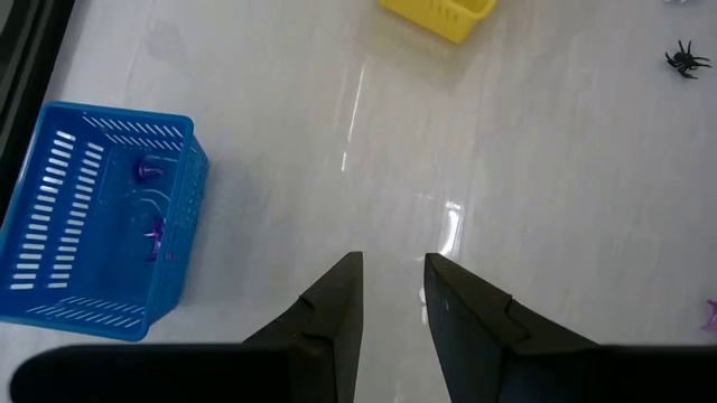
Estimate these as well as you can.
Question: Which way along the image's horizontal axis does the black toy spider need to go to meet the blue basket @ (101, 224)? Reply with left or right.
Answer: left

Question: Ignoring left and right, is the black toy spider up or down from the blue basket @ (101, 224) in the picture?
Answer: up

